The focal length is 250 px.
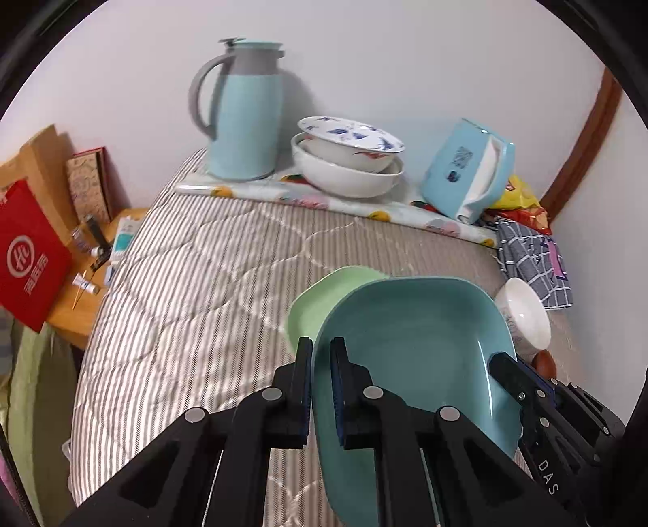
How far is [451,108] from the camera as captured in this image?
0.379 m

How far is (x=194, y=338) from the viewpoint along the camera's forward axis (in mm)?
230

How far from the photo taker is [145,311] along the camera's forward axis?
0.232m

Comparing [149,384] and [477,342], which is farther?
[149,384]

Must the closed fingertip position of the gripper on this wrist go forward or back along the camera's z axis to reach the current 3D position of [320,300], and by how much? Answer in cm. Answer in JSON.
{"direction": "forward", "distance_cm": 13.4}

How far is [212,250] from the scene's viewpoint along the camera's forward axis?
0.974 feet

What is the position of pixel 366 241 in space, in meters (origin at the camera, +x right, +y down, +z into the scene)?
(0.068, -0.060, 0.358)

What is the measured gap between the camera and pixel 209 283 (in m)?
0.270

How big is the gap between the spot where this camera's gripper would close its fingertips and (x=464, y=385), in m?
0.101

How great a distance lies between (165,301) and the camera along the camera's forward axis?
244mm

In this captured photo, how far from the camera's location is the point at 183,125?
1.314 feet

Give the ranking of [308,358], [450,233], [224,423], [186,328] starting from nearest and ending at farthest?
[224,423]
[308,358]
[186,328]
[450,233]

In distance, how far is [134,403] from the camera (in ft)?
0.566

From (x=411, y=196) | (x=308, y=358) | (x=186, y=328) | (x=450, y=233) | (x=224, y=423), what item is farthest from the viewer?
(x=411, y=196)

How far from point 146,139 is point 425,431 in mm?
672

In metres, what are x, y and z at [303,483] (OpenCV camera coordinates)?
(-0.015, 0.181, 0.170)

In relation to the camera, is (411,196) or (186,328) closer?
(186,328)

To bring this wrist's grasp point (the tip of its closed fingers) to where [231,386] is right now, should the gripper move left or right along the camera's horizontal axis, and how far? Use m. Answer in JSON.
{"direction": "left", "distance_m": 0.084}

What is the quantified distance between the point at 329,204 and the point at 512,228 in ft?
1.203

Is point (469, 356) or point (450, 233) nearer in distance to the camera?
point (469, 356)

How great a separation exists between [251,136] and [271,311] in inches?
10.61

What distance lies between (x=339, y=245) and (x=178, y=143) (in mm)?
443

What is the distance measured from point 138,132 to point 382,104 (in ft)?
1.791

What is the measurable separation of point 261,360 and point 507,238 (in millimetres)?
475

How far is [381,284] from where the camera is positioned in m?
0.125

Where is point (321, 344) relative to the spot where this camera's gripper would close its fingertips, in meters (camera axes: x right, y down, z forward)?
(0.001, -0.007, -0.022)

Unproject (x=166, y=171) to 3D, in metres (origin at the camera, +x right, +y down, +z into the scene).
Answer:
(-0.375, -0.270, 0.482)
